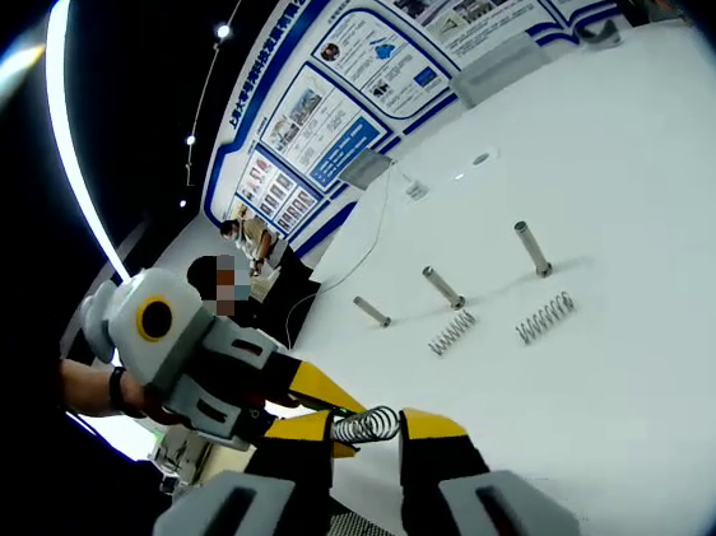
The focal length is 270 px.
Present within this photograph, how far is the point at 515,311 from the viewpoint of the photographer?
8.21 inches

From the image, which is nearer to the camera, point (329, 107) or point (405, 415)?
point (405, 415)

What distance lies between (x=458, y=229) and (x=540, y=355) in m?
0.25

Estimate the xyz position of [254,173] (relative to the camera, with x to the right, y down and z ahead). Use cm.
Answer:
(-135.2, -124.2, 317.6)

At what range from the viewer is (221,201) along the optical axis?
12.812 ft

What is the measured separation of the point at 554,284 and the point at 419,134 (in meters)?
2.26

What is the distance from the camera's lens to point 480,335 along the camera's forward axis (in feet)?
0.74

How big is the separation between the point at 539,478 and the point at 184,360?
0.25 meters

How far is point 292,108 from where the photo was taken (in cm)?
227.9

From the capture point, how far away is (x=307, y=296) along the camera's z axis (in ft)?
2.42

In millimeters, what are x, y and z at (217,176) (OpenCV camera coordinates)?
(-2089, -1389, 3446)

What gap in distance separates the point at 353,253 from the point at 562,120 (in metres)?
0.59

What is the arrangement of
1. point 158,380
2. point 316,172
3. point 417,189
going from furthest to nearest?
point 316,172, point 417,189, point 158,380

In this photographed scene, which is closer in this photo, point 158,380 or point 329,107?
point 158,380

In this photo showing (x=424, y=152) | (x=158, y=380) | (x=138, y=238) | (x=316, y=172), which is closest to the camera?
(x=158, y=380)

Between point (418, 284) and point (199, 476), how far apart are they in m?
4.79

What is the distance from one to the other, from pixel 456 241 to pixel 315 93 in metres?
2.40

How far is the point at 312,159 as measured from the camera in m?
2.71

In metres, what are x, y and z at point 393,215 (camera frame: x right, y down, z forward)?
(0.089, -0.134, 0.673)

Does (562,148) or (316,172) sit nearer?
(562,148)

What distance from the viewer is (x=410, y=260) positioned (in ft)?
1.43

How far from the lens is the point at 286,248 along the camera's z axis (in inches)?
106.83

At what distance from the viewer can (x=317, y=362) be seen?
1.506 ft
